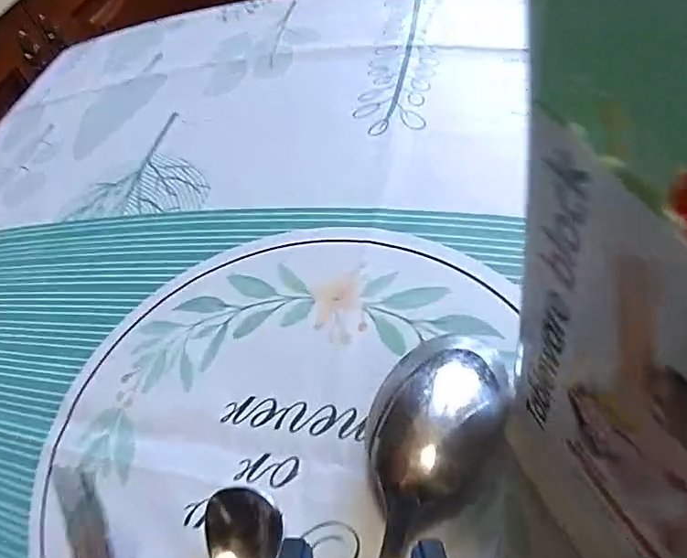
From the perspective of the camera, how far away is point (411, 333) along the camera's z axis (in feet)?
0.614

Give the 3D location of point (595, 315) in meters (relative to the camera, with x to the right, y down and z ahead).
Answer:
(0.040, 0.004, 0.083)

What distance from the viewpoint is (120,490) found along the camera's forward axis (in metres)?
0.174

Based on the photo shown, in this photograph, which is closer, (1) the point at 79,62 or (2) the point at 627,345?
(2) the point at 627,345

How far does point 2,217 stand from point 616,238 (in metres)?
0.343

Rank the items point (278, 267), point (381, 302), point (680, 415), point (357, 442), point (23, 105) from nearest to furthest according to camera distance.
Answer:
1. point (680, 415)
2. point (357, 442)
3. point (381, 302)
4. point (278, 267)
5. point (23, 105)

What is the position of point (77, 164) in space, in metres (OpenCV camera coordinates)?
(-0.160, -0.077, 0.312)

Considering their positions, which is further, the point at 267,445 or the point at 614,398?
the point at 267,445

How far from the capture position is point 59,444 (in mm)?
192

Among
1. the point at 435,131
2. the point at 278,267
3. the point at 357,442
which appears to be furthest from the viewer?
the point at 435,131

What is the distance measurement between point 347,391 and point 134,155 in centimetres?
20.0

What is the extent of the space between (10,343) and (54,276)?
3.9cm

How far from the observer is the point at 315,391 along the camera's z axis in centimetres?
18.1

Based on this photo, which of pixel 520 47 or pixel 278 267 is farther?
pixel 520 47

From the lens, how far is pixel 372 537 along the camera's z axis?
147 millimetres

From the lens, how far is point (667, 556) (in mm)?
89

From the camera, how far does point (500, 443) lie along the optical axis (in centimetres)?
15.5

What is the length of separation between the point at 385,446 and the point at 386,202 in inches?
4.26

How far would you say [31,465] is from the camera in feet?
0.620

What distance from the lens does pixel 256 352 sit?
0.196 m

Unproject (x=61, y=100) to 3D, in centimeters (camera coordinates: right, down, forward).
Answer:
(-21.4, -15.0, 38.4)

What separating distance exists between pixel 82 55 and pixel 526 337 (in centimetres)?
46.9

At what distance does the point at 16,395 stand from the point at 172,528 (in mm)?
107
